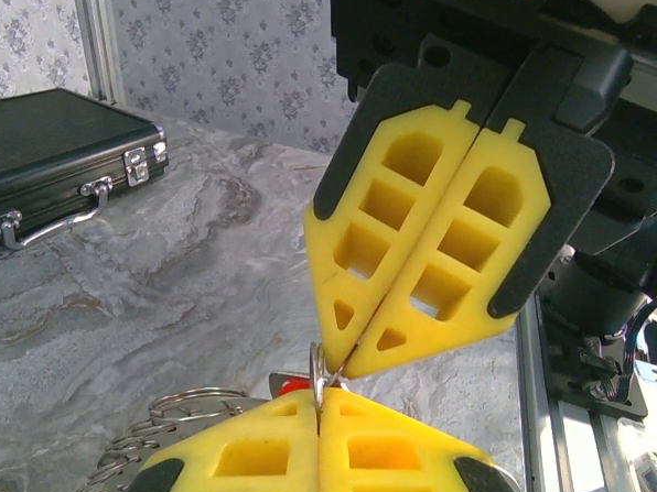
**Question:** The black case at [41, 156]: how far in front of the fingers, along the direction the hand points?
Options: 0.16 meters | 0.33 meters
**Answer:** 0.33 meters

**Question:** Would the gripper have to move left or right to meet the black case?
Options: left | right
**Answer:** left

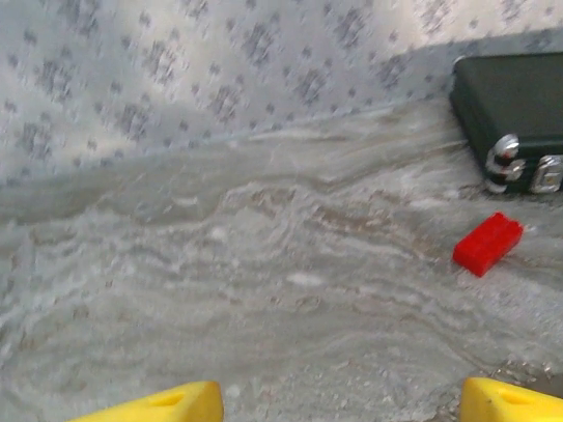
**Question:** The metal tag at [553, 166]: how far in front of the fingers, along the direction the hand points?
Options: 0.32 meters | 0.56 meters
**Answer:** 0.32 meters

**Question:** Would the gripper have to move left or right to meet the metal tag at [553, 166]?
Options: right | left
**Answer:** right

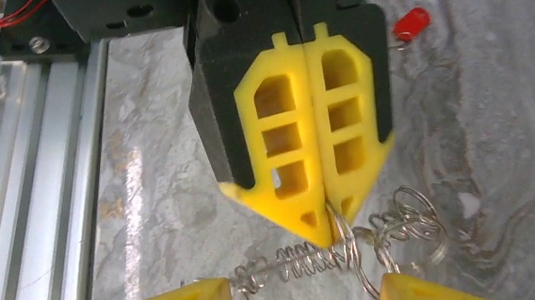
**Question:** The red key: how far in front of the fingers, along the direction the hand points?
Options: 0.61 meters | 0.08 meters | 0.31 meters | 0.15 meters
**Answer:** 0.31 meters

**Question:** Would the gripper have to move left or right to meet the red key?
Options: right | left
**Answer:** right

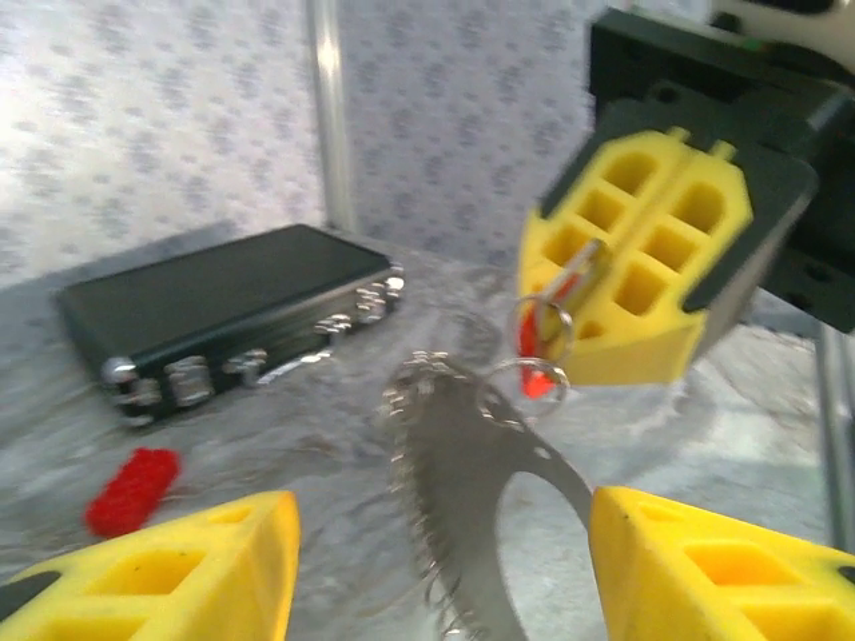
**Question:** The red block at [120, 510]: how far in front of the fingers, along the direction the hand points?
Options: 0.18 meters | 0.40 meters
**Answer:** 0.18 meters

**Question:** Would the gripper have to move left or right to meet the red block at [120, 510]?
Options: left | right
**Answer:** left

